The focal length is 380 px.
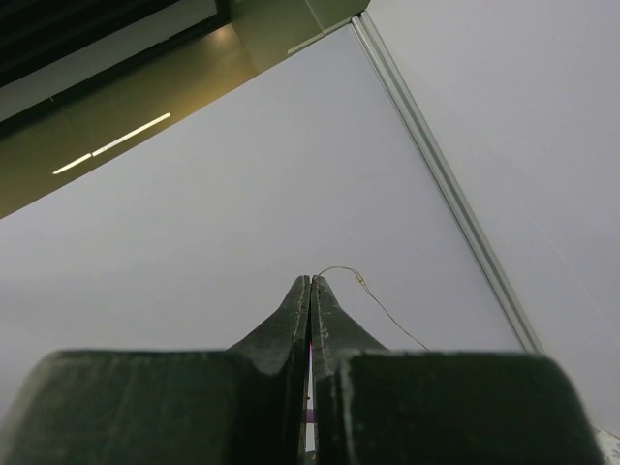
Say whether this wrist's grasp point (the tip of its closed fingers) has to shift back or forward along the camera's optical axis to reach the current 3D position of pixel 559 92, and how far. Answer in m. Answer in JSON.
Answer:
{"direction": "forward", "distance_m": 0.289}

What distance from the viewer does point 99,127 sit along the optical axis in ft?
6.17

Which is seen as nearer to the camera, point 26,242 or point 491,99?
point 491,99

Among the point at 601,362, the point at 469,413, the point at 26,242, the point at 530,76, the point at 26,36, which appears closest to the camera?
the point at 469,413

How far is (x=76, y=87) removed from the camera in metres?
1.85

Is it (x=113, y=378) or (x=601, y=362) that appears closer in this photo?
(x=113, y=378)

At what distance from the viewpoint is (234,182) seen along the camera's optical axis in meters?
0.72

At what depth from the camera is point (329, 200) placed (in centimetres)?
73.8

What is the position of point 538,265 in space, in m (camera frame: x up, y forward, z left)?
(-0.050, 0.645, -0.385)

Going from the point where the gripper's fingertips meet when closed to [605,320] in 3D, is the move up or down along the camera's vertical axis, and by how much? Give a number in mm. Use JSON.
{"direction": "down", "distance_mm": 105}

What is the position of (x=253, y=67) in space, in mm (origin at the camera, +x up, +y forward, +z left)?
(890, 1986, 318)

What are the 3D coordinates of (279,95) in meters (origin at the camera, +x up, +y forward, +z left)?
(0.268, 0.719, 0.065)

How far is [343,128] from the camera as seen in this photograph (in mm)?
735

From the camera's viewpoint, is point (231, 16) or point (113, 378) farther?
point (231, 16)

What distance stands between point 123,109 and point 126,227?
1484mm

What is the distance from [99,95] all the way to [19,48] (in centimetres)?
34.1

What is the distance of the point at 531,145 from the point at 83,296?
2.573 ft

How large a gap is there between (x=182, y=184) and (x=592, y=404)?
2.911 feet

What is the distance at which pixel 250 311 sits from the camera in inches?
28.73

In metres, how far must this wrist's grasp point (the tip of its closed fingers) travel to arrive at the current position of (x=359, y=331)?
0.06

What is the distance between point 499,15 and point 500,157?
207mm

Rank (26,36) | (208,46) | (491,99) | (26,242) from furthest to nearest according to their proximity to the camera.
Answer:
1. (208,46)
2. (26,36)
3. (26,242)
4. (491,99)

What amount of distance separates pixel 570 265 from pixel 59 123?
2169 mm

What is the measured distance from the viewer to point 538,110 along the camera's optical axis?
18.83 inches

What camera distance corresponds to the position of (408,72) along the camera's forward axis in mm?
703

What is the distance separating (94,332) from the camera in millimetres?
701

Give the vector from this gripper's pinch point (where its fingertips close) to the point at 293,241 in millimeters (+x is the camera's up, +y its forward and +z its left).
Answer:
(10, 585, 38)
